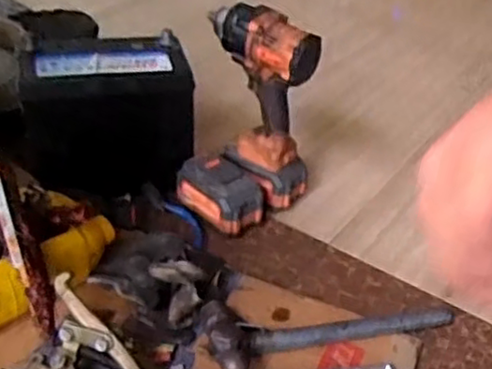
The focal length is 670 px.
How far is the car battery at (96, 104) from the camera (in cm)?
101.0
